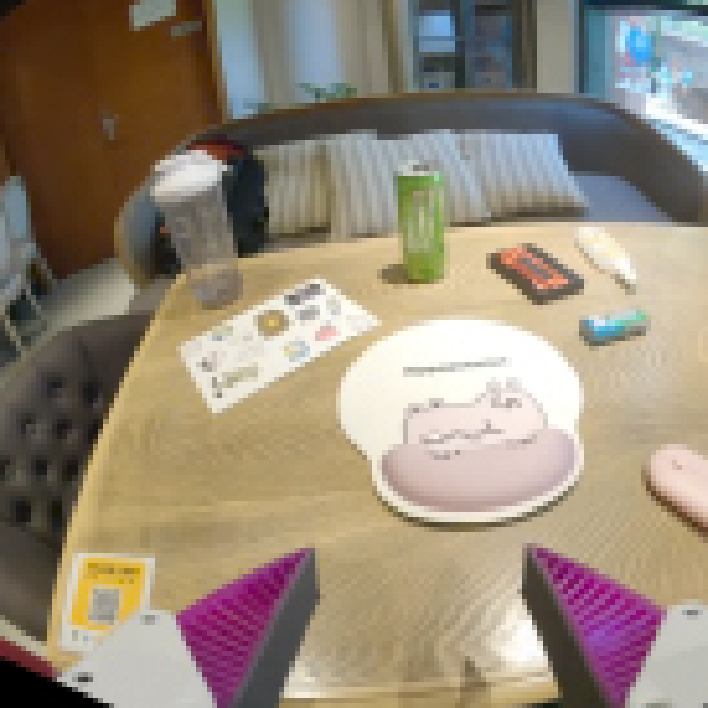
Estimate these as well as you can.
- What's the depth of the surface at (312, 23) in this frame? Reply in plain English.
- The surface at (312, 23) appears at a camera distance of 2232 mm.
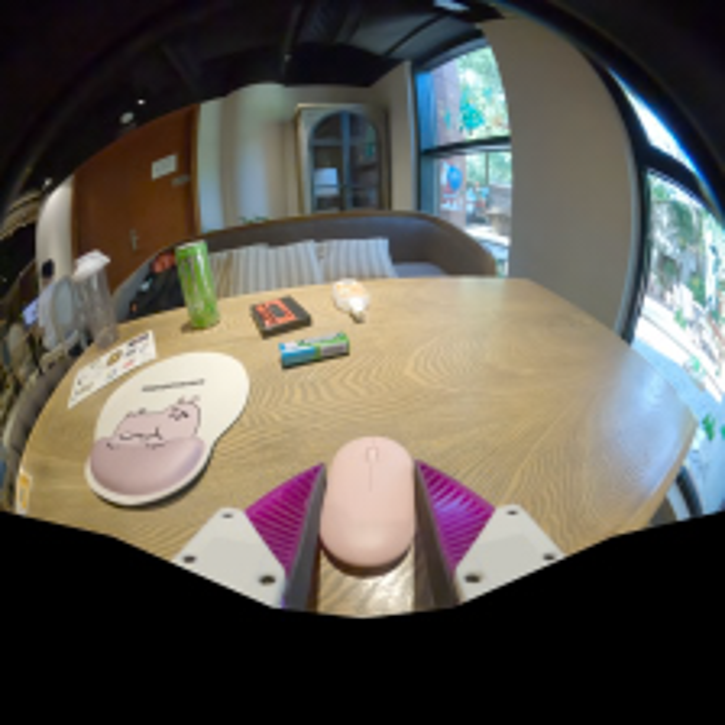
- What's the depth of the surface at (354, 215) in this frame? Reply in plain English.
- The surface at (354, 215) appears at a camera distance of 1376 mm.
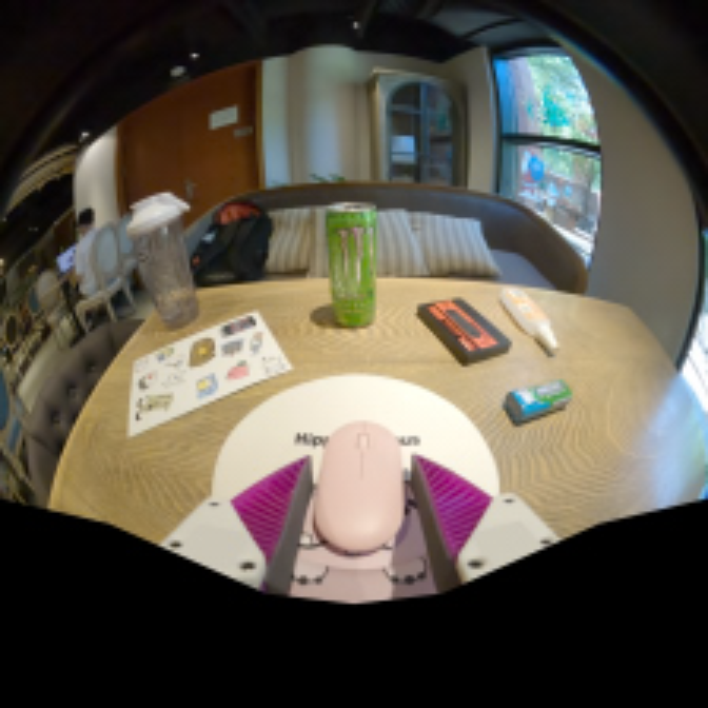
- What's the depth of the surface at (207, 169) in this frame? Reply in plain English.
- The surface at (207, 169) appears at a camera distance of 2079 mm.
